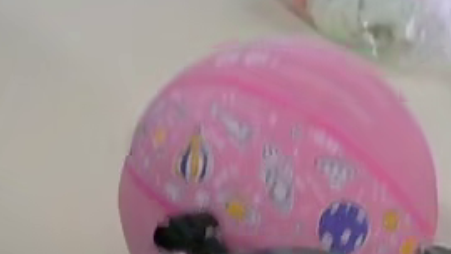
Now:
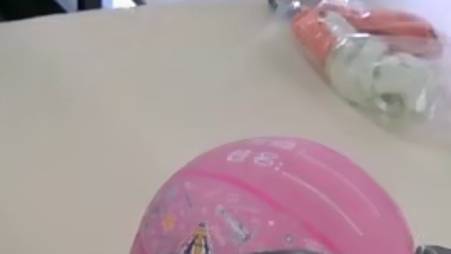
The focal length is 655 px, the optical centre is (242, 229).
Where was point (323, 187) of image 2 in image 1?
[323, 81]
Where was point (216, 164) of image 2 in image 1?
[204, 71]
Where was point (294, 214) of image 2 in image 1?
[295, 110]
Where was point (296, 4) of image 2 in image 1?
out of view
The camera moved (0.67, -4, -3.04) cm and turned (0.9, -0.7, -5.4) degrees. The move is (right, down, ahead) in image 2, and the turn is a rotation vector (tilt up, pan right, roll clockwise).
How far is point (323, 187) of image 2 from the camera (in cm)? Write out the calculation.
Same point in image 1: (323, 81)
Lens distortion: small
Without the rotation = (323, 81) rotated by (-0.9, 0.7, 5.4) degrees = (344, 100)
Shift in y = 100 − 187 = -87 px
Pixels from centre = 100 − 229 = -129 px
Depth = (focal length × move down − pixels from centre × move ahead) ÷ shift = (655 × (-4) − (-129) × (-3.04)) ÷ (-87) = (-2620 − 392.16) ÷ (-87) = -3012.16 ÷ (-87) = 34.6 cm
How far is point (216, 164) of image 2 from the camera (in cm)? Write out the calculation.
Same point in image 1: (204, 71)
Lens distortion: small
Without the rotation = (204, 71) rotated by (-0.9, 0.7, 5.4) degrees = (227, 79)
Shift in y = 79 − 164 = -85 px
Pixels from centre = 79 − 229 = -150 px
Depth = (focal length × move down − pixels from centre × move ahead) ÷ shift = (655 × (-4) − (-150) × (-3.04)) ÷ (-85) = (-2620 − 456) ÷ (-85) = -3076 ÷ (-85) = 36.2 cm
